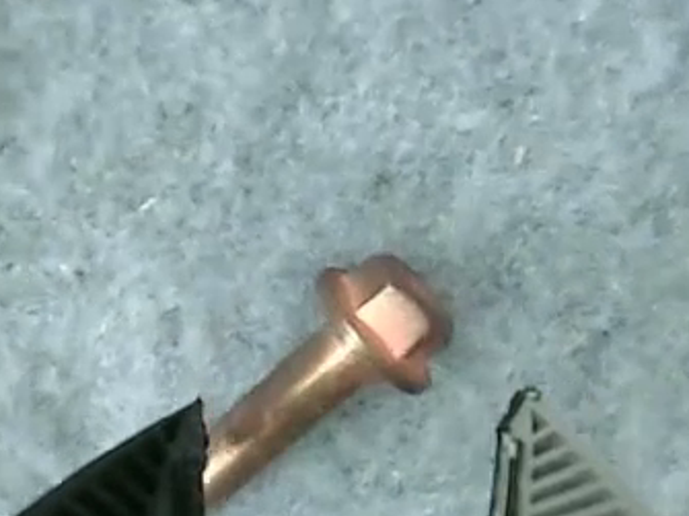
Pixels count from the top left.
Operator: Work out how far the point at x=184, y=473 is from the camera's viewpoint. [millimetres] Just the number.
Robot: 116
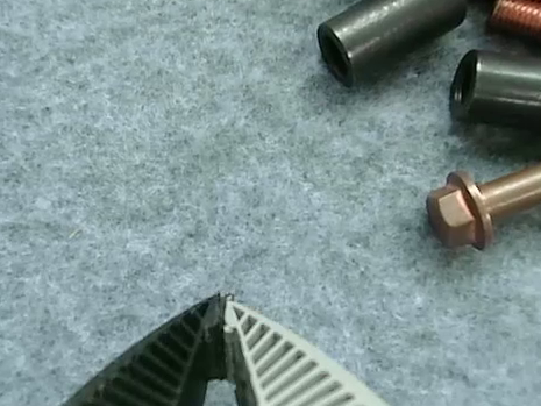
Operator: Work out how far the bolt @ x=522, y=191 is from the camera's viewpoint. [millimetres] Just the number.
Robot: 128
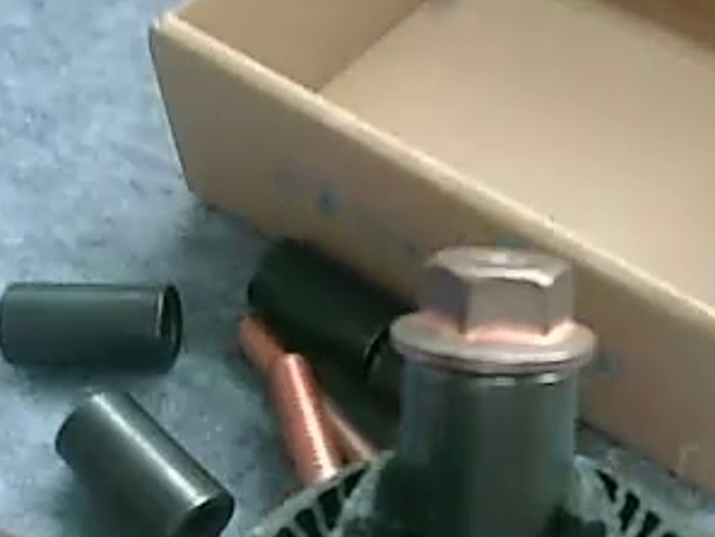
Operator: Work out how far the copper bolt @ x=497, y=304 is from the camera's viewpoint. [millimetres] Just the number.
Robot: 105
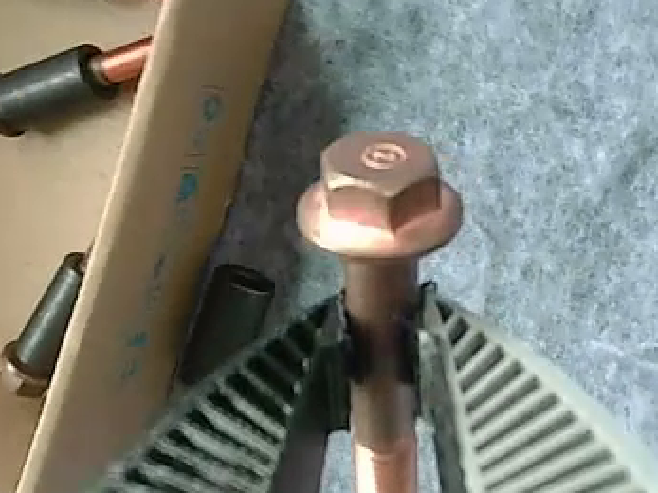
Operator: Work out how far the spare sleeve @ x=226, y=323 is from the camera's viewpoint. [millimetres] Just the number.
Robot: 244
